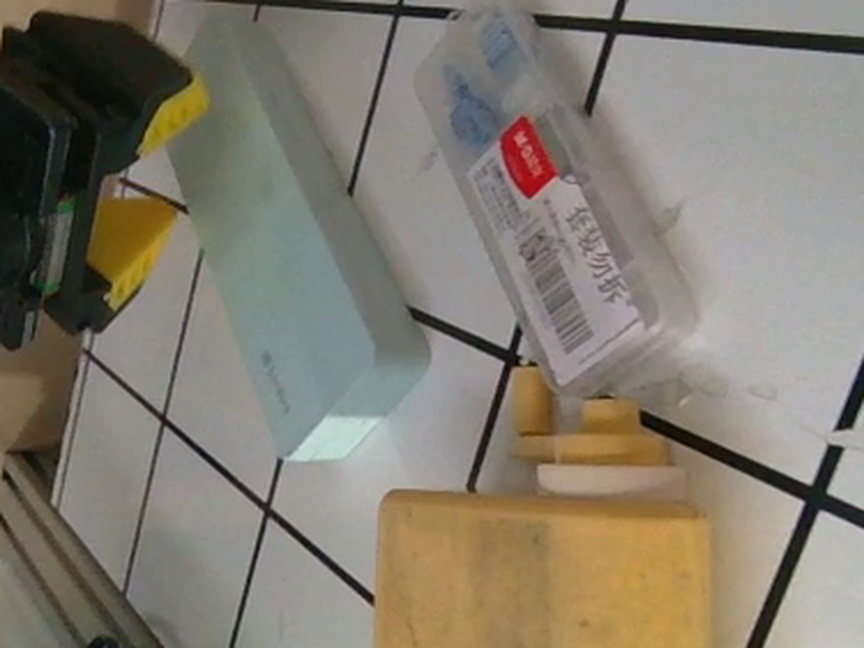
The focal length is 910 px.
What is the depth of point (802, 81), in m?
0.216
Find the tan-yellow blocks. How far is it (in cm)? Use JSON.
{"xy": [549, 614], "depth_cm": 20.6}
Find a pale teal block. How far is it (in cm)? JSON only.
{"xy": [296, 268], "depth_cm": 32.7}
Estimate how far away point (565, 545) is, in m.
0.205
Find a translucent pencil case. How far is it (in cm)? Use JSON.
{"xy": [556, 201], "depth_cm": 24.8}
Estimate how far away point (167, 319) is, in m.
0.452
